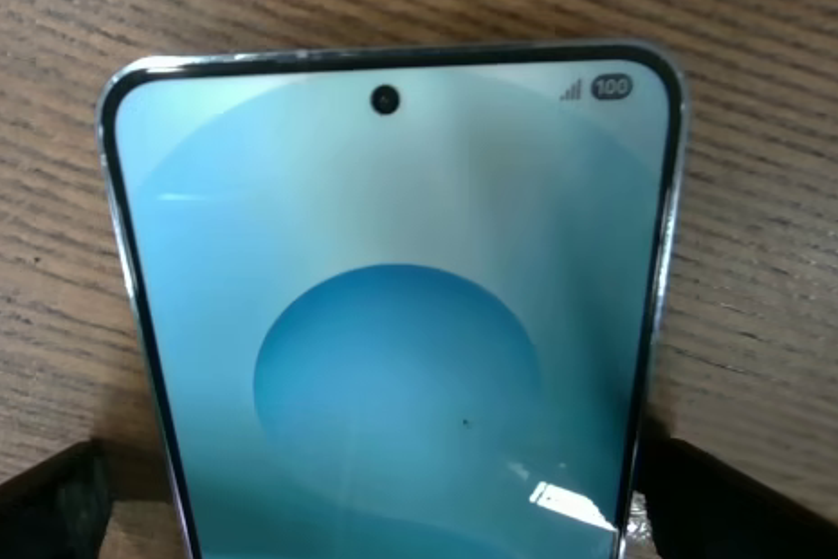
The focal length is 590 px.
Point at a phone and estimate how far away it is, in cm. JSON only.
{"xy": [391, 208], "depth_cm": 7.6}
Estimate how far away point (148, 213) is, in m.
0.077
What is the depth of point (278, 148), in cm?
7.5
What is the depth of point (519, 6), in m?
0.075
